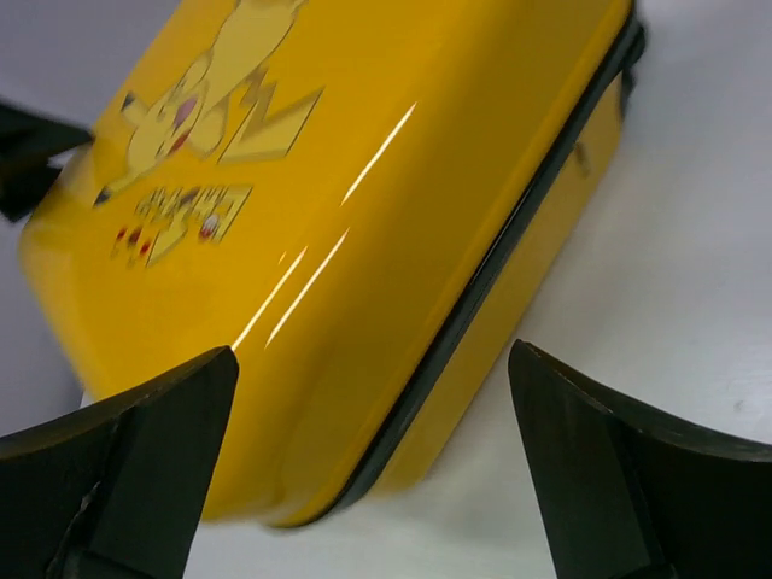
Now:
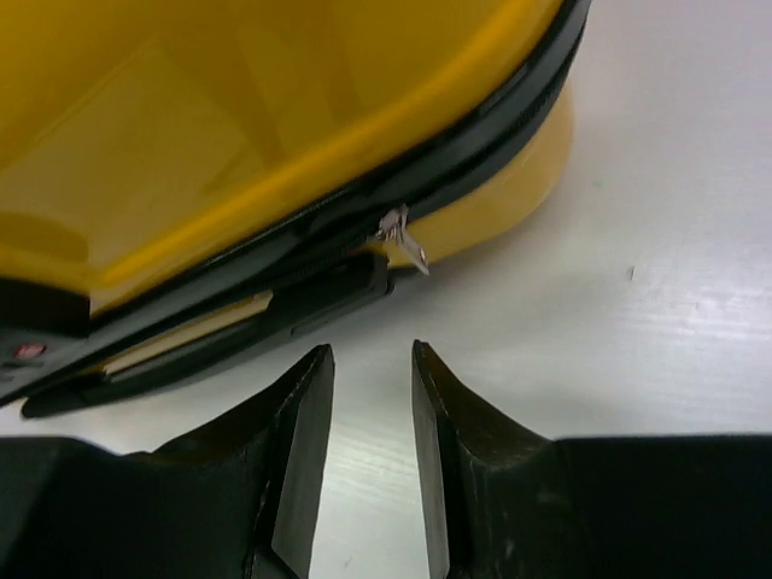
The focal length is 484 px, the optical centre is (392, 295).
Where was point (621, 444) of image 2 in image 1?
on the gripper
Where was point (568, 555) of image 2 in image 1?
on the gripper
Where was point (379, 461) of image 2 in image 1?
out of view
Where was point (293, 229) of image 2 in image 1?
moved
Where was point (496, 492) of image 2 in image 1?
on the gripper
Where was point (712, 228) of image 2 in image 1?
out of view
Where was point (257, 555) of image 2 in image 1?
on the gripper
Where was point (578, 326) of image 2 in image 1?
hidden
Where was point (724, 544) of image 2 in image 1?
on the gripper
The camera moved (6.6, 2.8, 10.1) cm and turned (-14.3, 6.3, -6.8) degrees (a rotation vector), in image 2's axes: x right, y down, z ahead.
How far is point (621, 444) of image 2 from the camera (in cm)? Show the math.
Same point in image 1: it moves with the camera, so can't triangulate
Estimated depth: about 3.5 cm
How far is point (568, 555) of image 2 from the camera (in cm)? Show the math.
Same point in image 1: it moves with the camera, so can't triangulate
Estimated depth: about 3.1 cm
